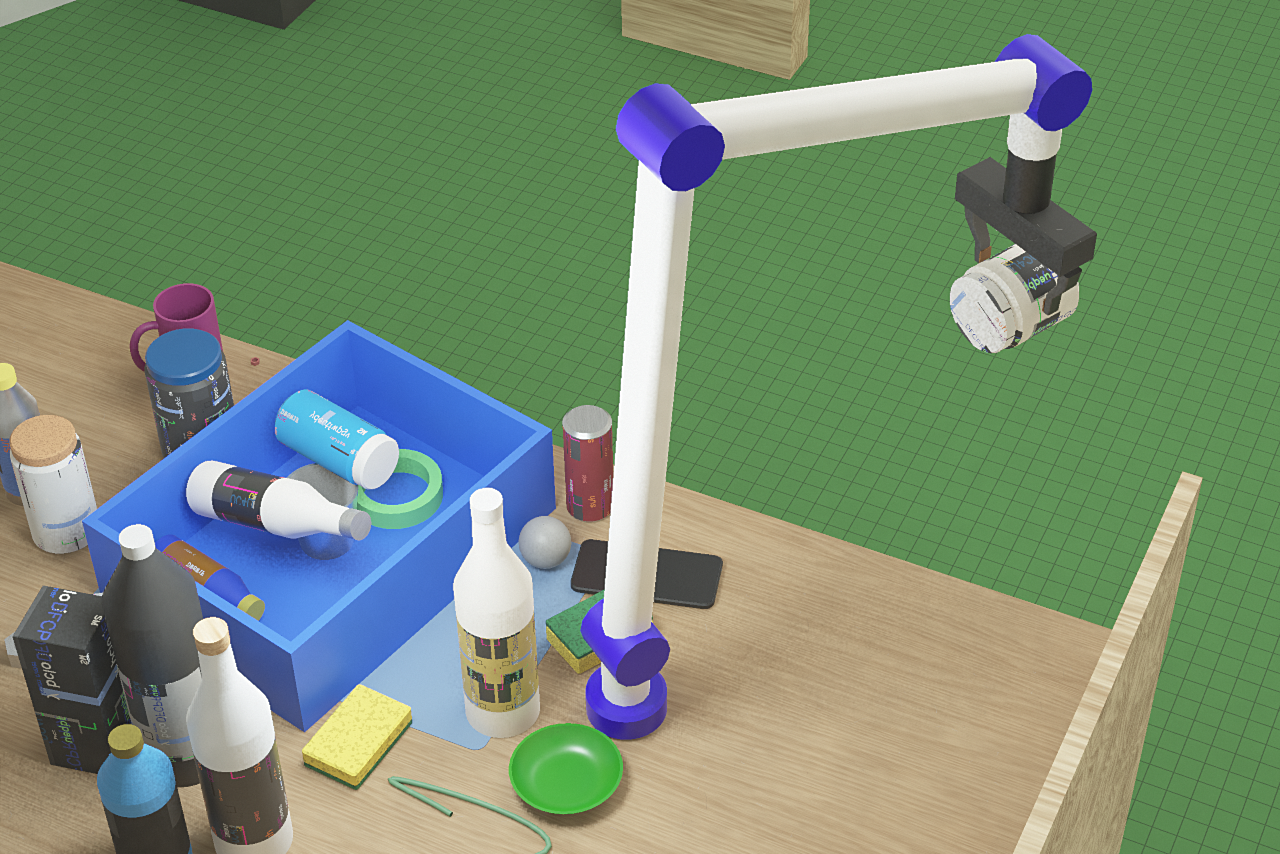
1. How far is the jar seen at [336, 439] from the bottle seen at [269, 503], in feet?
0.4 ft.
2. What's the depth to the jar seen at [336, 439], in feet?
7.9 ft.
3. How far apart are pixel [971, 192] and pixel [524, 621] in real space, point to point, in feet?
2.0 ft.
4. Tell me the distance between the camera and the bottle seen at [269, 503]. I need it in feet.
7.7 ft.
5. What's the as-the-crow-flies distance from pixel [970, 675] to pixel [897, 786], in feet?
0.5 ft.
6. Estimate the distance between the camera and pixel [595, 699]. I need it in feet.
7.5 ft.
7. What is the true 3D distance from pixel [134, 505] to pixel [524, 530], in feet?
1.3 ft.
